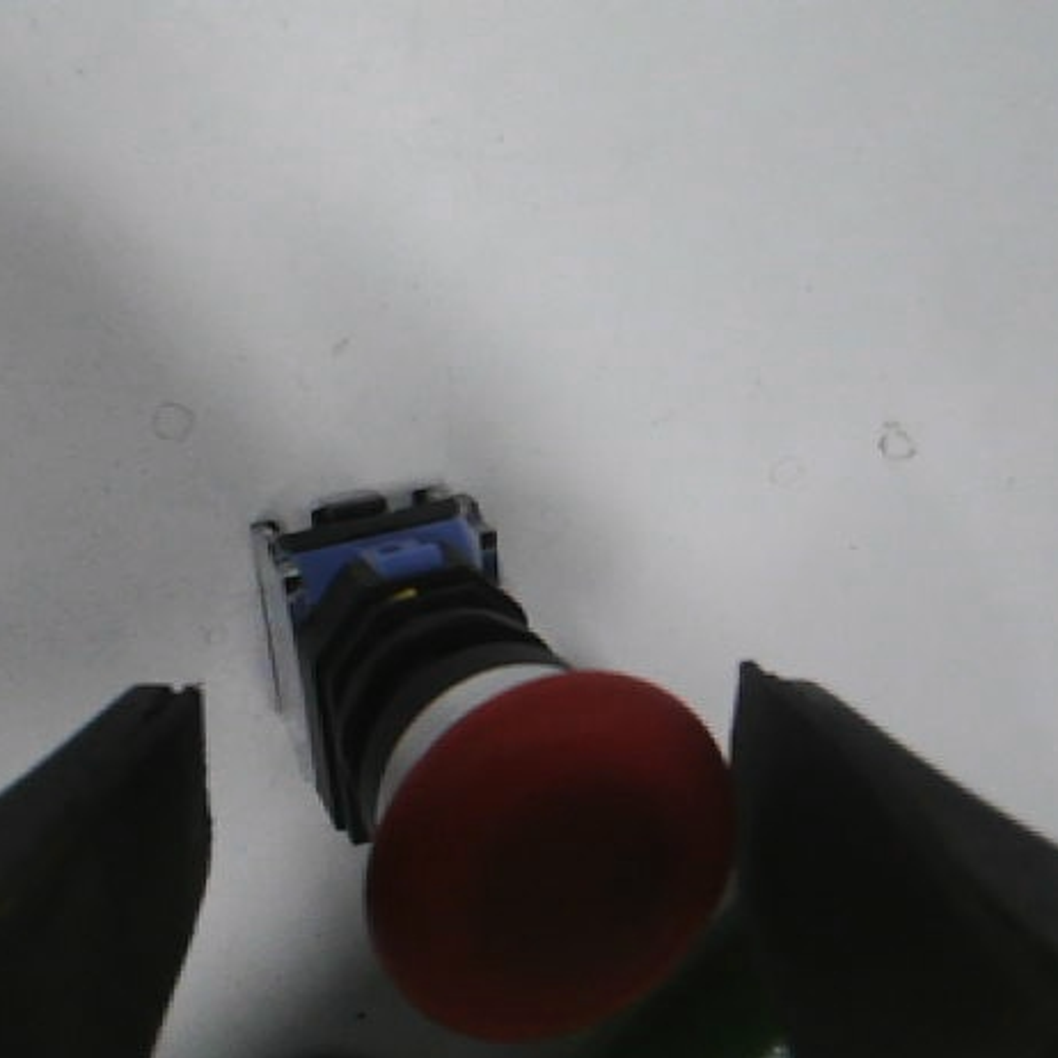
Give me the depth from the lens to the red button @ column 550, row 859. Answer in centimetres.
10.5 centimetres
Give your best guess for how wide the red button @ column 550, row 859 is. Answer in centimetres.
3.7 centimetres
